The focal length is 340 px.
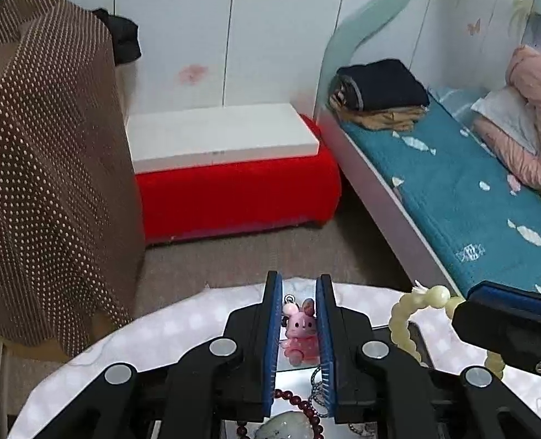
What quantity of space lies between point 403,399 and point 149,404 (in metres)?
0.06

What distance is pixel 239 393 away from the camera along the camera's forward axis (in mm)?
72

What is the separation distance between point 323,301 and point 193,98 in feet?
3.96

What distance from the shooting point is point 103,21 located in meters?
0.68

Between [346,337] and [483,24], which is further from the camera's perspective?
[483,24]

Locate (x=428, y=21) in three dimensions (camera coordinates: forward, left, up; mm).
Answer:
(1123, -647, 823)

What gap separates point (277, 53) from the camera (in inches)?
44.45

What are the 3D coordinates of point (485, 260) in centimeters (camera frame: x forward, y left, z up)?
(72.0, -53.2, -11.1)

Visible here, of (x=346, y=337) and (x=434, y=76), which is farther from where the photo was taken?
(x=434, y=76)

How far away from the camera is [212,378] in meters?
0.07

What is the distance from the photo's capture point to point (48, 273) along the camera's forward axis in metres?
0.50

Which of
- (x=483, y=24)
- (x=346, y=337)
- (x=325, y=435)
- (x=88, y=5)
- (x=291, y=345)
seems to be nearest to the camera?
(x=346, y=337)

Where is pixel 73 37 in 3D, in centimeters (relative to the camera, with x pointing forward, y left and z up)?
(52.4, 40.5, 35.4)

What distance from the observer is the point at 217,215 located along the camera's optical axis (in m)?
1.12

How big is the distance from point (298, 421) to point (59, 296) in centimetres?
51.8

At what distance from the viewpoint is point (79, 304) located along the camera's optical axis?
57.8 centimetres

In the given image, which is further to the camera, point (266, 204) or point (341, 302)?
point (266, 204)

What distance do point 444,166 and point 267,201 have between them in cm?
60.4

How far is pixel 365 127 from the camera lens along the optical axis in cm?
109.7

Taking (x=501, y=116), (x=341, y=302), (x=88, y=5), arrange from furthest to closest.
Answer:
1. (x=501, y=116)
2. (x=88, y=5)
3. (x=341, y=302)

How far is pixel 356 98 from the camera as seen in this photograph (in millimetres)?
1035

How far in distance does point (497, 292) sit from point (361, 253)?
1197mm

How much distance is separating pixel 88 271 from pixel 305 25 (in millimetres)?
1050
